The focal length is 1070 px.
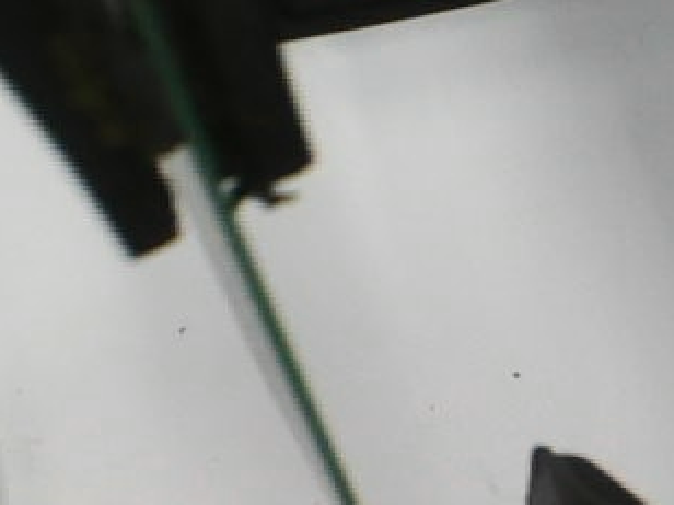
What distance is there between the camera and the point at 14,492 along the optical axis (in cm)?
26.1

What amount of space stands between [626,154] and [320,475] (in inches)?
5.04

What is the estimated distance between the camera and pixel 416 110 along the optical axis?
31.1 centimetres

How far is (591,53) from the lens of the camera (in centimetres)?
32.4

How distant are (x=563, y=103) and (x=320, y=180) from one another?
0.075 meters

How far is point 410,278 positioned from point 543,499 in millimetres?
184

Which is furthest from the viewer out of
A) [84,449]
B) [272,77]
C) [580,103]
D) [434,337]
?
[580,103]

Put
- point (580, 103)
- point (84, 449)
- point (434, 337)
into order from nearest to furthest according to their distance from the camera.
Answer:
1. point (84, 449)
2. point (434, 337)
3. point (580, 103)

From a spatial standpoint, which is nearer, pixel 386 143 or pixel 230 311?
pixel 230 311

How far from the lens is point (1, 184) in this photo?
288 mm

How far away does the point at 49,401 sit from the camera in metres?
0.270

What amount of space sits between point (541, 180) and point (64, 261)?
135 mm

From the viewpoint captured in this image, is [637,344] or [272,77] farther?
[637,344]

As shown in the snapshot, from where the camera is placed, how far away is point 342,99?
0.310 meters

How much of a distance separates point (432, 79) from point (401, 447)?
108 millimetres

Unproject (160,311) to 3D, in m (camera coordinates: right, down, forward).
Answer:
(-0.047, 0.016, 0.282)

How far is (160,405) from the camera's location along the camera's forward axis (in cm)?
27.3

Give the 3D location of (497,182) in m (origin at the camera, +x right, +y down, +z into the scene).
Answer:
(0.045, -0.020, 0.306)

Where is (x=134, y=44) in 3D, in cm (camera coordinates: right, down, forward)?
(-1.3, -1.3, 6.7)

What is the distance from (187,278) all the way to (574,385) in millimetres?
106

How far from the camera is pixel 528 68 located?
32.0 cm

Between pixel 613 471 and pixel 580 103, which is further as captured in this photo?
pixel 580 103

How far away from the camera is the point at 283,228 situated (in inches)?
11.58
